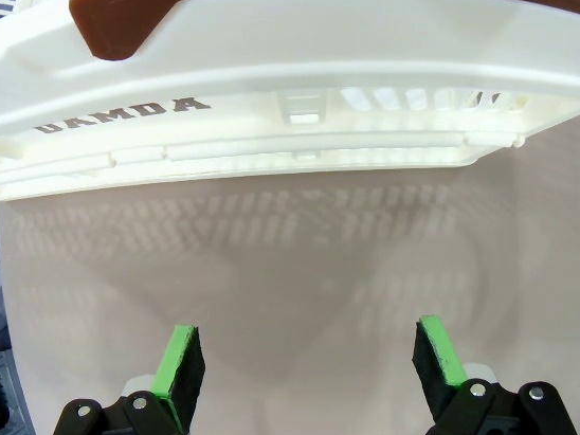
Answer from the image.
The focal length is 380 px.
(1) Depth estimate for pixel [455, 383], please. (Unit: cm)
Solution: about 9.4cm
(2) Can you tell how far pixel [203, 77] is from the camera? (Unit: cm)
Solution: about 8.2cm
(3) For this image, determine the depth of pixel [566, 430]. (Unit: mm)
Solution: about 65mm
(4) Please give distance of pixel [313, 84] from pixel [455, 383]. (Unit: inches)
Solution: about 3.5in
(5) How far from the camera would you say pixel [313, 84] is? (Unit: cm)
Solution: about 8.6cm
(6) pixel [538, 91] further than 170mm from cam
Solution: nope
